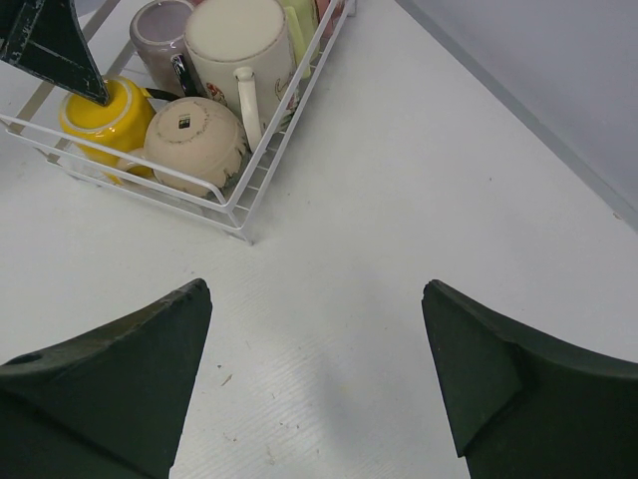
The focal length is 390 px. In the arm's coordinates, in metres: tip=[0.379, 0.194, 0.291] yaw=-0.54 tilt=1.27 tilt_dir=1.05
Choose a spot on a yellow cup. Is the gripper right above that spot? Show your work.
Yellow cup: at (116, 125)
Going straight down, the gripper lands at: (331, 359)
Error right in the picture ≈ -0.201 m
Error up in the picture ≈ 0.200 m
Picture right, in the arm's axes = (cos(yaw), sin(yaw)) = (cos(-0.54), sin(-0.54)) = (0.858, -0.514)
Picture up, in the arm's axes = (-sin(yaw), cos(yaw)) = (0.514, 0.858)
Move = error right * picture right + error up * picture up = -0.201 * (0.858, -0.514) + 0.200 * (0.514, 0.858) = (-0.070, 0.275) m
New position = tip + move = (0.379, 0.194) + (-0.070, 0.275) = (0.309, 0.469) m
Length of the move = sqrt((-0.070)^2 + 0.275^2) = 0.284 m
Lined up (within 0.02 m)? 0.284 >= 0.02, so no
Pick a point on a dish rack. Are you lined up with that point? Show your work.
Dish rack: at (229, 212)
Going straight down, the gripper lands at: (331, 359)
Error right in the picture ≈ -0.094 m
Error up in the picture ≈ 0.126 m
Picture right, in the arm's axes = (cos(yaw), sin(yaw)) = (cos(-0.54), sin(-0.54)) = (0.858, -0.514)
Picture up, in the arm's axes = (-sin(yaw), cos(yaw)) = (0.514, 0.858)
Move = error right * picture right + error up * picture up = -0.094 * (0.858, -0.514) + 0.126 * (0.514, 0.858) = (-0.016, 0.156) m
New position = tip + move = (0.379, 0.194) + (-0.016, 0.156) = (0.363, 0.350) m
Length of the move = sqrt((-0.016)^2 + 0.156^2) = 0.157 m
Lined up (within 0.02 m)? 0.157 >= 0.02, so no
